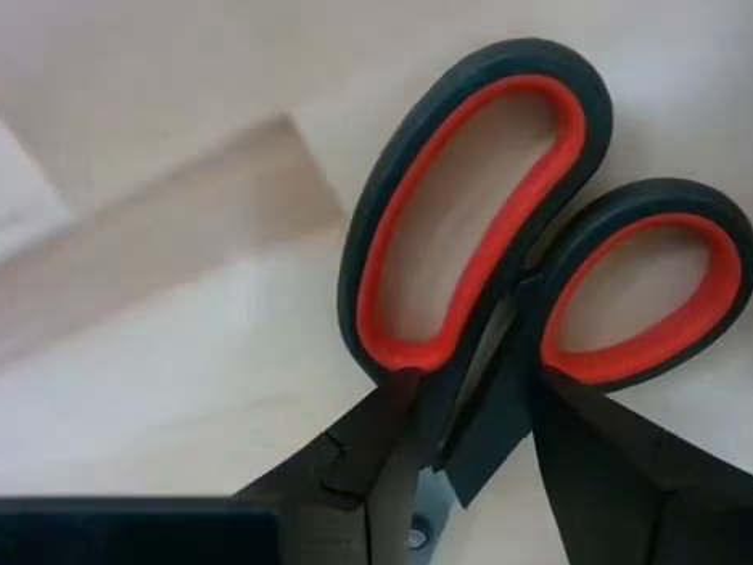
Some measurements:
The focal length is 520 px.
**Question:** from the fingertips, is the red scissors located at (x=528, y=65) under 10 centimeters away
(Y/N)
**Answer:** Y

